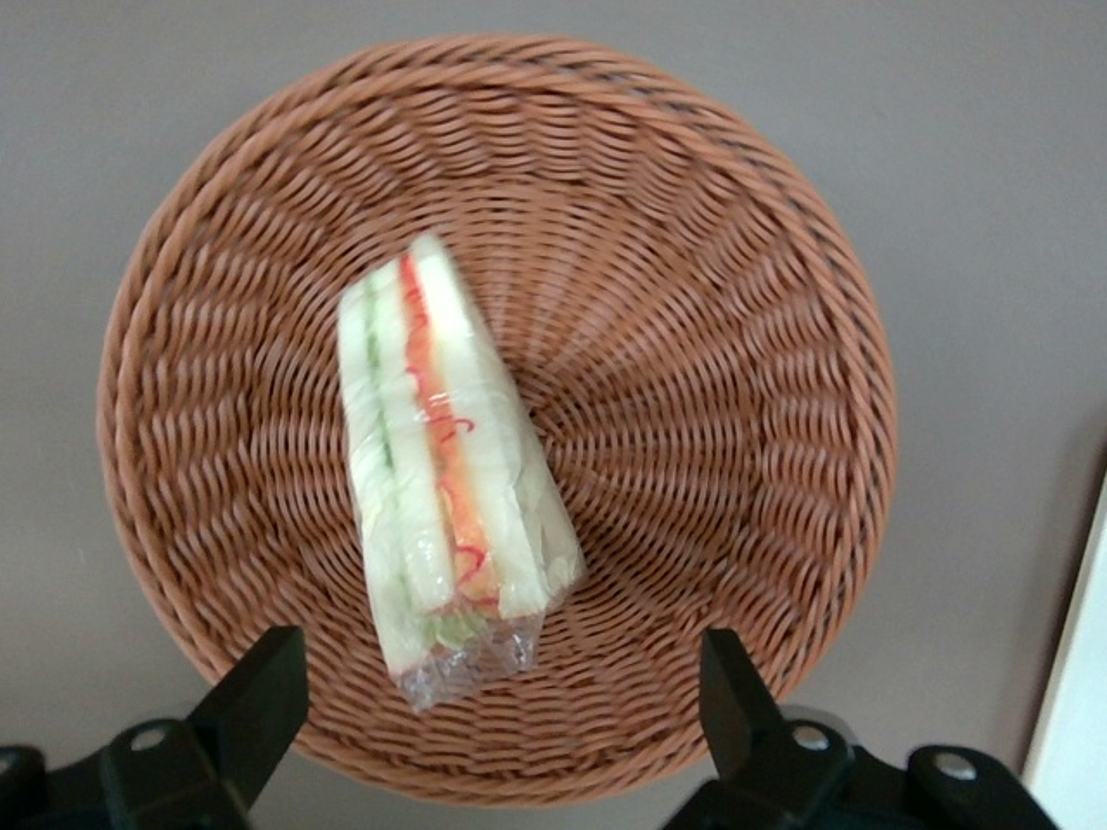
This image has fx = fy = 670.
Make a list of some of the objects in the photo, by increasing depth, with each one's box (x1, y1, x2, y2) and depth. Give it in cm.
- wrapped sandwich: [337, 237, 583, 709]; 18.6 cm
- brown wicker basket: [99, 36, 894, 806]; 27.7 cm

